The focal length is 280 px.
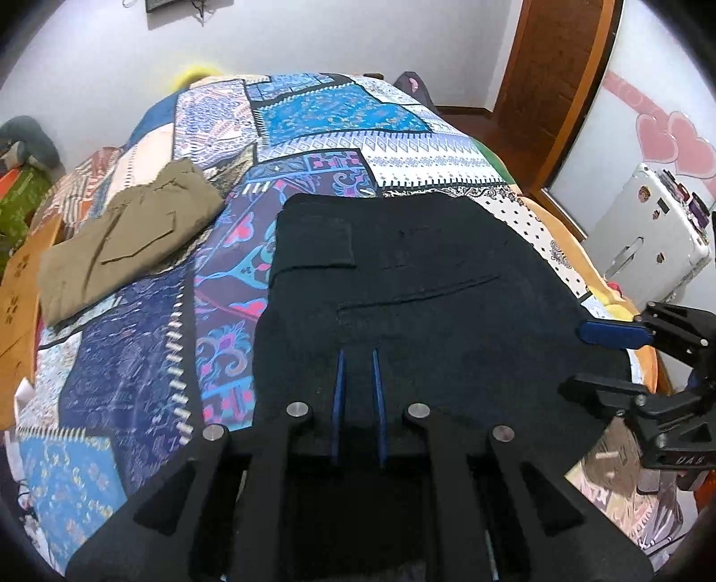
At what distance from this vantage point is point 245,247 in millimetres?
228

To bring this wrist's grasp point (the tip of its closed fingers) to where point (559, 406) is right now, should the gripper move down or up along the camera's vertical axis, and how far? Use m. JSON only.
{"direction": "down", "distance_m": 0.031}

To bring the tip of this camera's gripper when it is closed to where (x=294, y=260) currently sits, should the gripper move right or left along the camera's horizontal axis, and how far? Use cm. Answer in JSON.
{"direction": "left", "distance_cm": 3.8}

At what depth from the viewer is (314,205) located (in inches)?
7.98

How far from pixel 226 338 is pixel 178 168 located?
1.006 feet

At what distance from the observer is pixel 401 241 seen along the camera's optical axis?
182mm

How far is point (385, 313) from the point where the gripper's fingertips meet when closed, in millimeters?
28

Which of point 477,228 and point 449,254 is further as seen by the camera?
point 477,228

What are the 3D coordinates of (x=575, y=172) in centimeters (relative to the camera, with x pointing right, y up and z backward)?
(102.3, 55.2, -91.2)

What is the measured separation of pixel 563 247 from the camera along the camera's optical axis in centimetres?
30.9

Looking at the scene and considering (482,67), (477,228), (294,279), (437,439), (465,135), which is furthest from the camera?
(482,67)

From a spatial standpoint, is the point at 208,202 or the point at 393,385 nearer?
the point at 393,385

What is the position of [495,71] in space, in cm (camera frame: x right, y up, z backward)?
(107.5, 171.3, -145.9)

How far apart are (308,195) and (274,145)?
0.526 feet

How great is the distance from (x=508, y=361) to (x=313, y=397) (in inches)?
4.23

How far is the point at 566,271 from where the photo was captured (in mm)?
286

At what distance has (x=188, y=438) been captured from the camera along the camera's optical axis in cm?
12.5

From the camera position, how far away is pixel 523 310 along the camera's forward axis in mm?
156

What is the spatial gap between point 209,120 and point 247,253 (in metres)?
0.402

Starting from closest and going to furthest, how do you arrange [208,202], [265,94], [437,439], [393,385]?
[437,439], [393,385], [208,202], [265,94]

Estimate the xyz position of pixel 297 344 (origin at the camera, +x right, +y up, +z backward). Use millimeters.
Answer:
(-29, -26, -125)

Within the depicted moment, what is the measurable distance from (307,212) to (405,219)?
7.4 cm

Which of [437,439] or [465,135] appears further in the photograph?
[465,135]

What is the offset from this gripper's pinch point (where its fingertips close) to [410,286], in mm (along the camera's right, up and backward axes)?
(29, 36, -26)

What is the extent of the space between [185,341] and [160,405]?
0.170 ft

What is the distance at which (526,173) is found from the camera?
4.542 ft

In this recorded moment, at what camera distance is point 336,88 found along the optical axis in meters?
0.465
